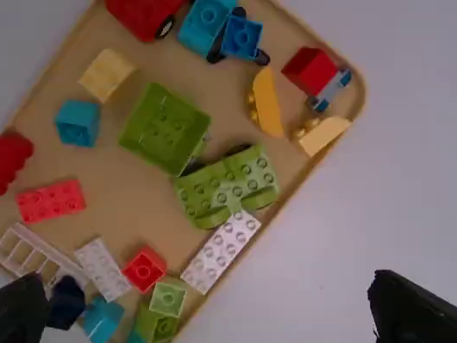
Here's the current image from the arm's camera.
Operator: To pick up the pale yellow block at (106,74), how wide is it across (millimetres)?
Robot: 46 mm
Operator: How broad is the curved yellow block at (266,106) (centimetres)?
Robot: 2.5 cm
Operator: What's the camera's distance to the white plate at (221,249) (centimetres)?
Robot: 34.1 cm
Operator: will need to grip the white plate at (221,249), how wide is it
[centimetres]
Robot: 3.4 cm
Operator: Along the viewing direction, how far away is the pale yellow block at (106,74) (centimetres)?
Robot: 31.2 cm
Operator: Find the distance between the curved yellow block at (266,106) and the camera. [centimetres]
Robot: 30.4 cm
